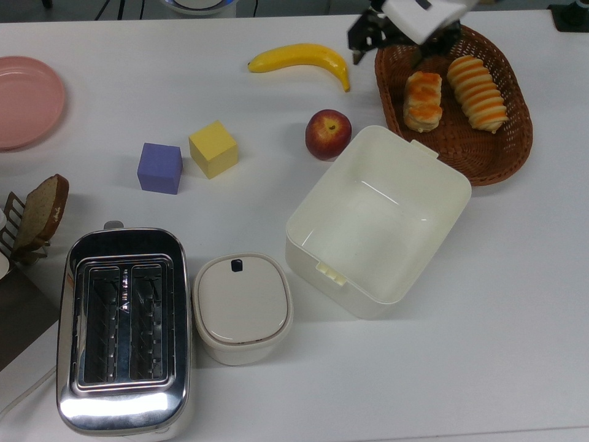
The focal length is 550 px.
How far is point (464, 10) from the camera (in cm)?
65.3
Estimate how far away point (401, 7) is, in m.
0.64
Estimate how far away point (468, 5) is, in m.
0.64
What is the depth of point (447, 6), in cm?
63.1
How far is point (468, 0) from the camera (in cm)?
63.2
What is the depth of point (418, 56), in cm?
82.4
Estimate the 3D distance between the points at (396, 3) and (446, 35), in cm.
16.9
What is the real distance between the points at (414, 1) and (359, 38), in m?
0.13
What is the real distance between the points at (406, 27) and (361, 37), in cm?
12.3
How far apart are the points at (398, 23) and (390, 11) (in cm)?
1.7
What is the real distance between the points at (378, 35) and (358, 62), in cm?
5.8
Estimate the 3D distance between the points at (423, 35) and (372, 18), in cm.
12.1
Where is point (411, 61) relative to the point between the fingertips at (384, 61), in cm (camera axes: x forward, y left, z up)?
0.6, -4.3, 0.2
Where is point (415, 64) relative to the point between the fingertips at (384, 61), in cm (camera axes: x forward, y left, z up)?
-0.7, -4.4, -0.8
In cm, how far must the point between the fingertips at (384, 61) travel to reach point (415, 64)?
4.6
